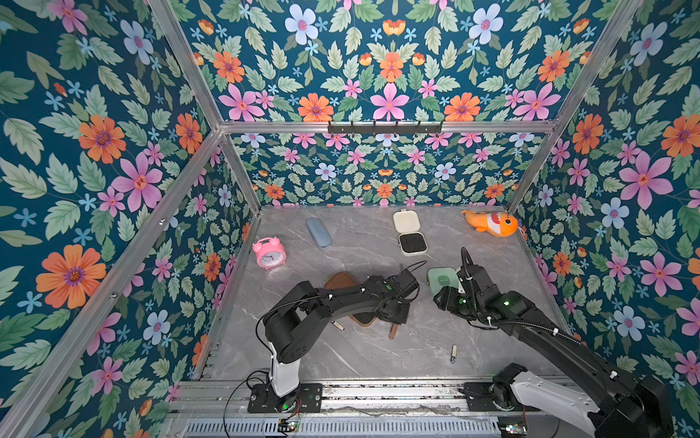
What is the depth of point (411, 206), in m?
1.26
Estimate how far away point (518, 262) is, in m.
1.04
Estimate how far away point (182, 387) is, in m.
0.78
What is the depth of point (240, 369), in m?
0.80
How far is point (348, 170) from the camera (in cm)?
111.5
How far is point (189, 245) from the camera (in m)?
0.84
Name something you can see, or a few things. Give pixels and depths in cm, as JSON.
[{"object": "orange clownfish plush toy", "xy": [497, 224], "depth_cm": 105.5}, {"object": "cream clipper case", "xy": [412, 242], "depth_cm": 109.8}, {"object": "black hook rail", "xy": [352, 129], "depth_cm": 93.8}, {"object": "pink alarm clock", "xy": [270, 253], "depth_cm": 98.5}]
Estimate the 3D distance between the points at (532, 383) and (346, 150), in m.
0.92
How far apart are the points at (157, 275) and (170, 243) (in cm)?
9.6
